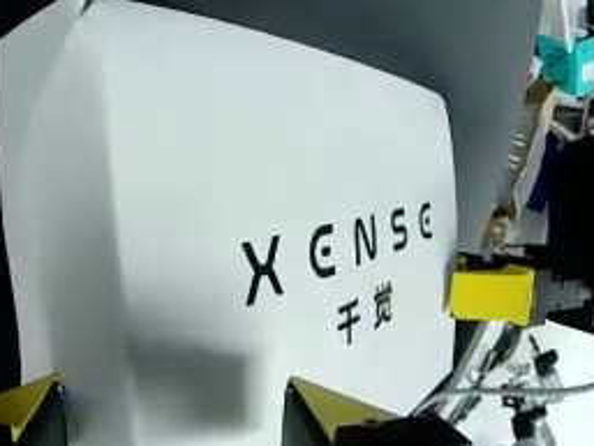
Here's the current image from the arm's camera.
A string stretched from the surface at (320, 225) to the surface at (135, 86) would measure 6.9 cm.
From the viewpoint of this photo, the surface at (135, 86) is 8.7 cm away.
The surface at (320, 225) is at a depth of 13.8 cm.
